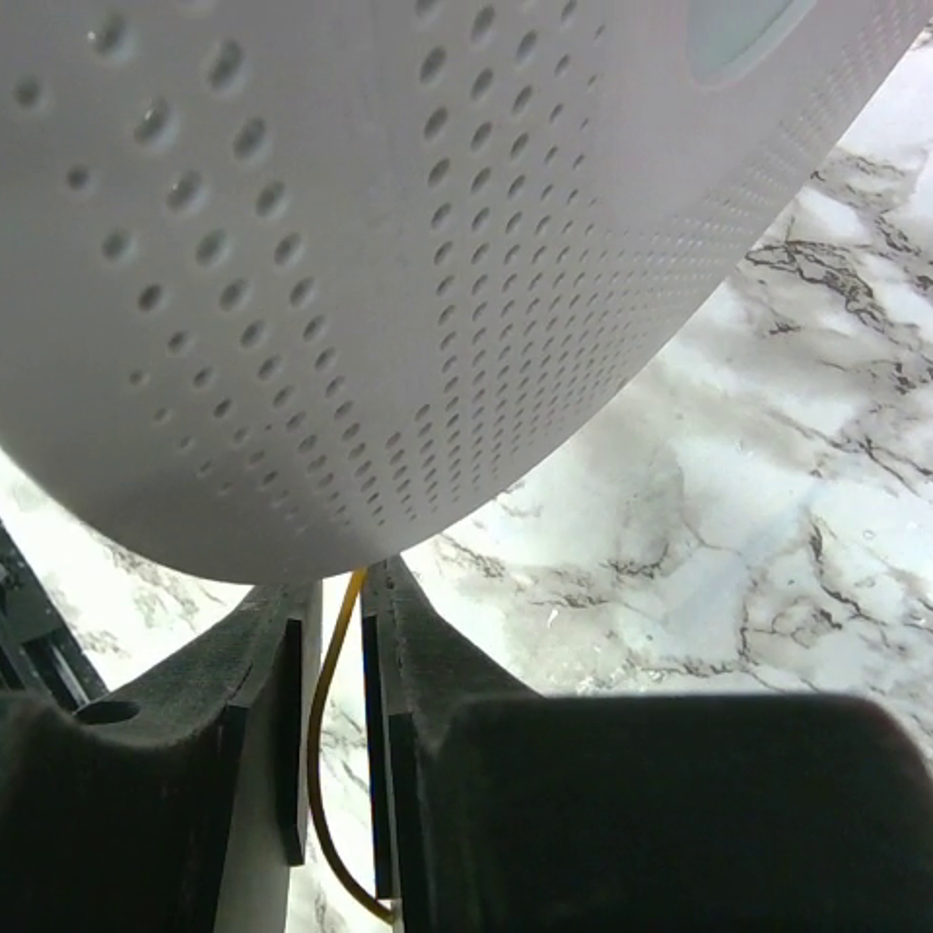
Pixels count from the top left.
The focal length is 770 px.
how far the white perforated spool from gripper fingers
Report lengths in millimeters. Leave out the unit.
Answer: 103
